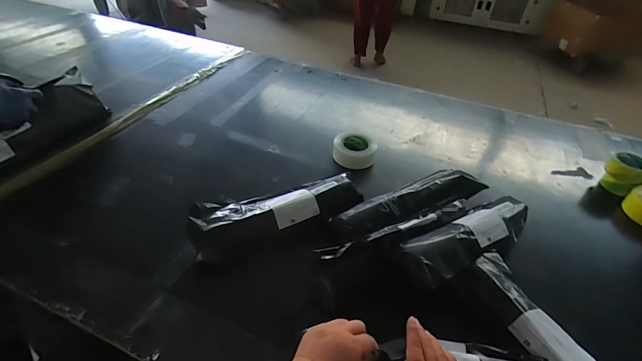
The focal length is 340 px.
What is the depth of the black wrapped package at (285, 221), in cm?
76.2
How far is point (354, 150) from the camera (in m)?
0.955
